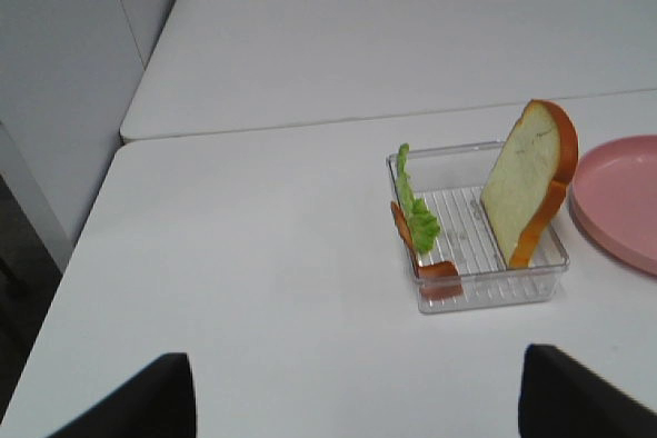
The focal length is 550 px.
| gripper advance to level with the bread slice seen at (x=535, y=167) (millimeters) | 375 |
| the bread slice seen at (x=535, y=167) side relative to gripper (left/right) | right |
